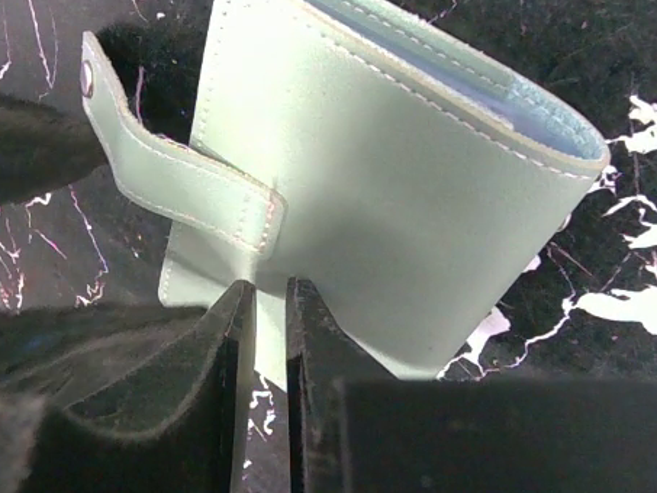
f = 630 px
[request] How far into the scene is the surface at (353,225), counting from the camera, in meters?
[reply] Close to 0.129m.
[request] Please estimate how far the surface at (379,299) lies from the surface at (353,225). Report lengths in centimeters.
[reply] About 1.9cm, straight-line.
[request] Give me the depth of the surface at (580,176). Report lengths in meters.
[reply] 0.103m or so.
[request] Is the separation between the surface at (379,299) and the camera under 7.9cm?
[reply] no
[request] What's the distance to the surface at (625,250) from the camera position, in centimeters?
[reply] 12.2cm, roughly.
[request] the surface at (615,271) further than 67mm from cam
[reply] yes
